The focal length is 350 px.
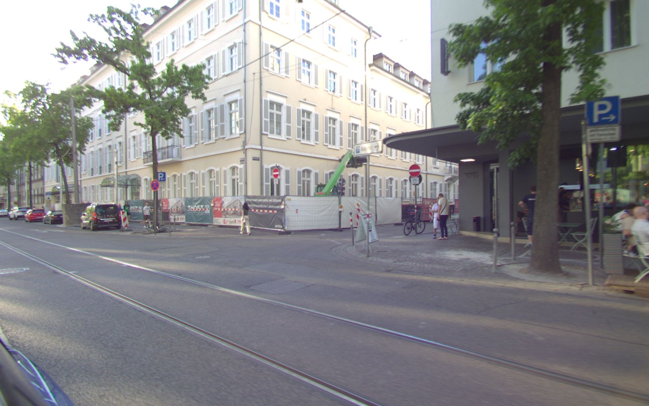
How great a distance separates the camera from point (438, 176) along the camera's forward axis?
4149 cm

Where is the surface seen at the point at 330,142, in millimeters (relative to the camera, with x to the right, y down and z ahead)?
(436, -4493, 27000)

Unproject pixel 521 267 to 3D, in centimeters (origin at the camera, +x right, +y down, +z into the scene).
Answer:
(456, 144, 820)

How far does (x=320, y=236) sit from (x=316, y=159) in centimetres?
964

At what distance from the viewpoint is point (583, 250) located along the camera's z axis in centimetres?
977

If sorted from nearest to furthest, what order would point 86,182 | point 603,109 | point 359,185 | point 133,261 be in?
point 603,109
point 133,261
point 359,185
point 86,182

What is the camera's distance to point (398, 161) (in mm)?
34529

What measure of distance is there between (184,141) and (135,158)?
934cm

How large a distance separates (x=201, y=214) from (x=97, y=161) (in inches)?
961

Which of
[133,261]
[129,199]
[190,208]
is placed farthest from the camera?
[129,199]

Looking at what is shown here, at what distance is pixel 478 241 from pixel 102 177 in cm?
4010

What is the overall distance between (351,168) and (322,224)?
833cm

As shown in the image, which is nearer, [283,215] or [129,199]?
[283,215]

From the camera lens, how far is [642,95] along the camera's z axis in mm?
7799

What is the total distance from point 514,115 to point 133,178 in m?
33.6

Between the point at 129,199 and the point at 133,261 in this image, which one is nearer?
the point at 133,261

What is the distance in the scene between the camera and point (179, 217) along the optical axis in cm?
2547

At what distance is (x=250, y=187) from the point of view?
21.1 meters

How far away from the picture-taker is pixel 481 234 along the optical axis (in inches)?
530

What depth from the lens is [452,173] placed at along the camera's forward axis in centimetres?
4485

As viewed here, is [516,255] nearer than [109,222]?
Yes

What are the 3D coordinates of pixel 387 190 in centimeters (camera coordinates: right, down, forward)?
(583, -114, 3273)

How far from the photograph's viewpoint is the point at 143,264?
30.8 ft
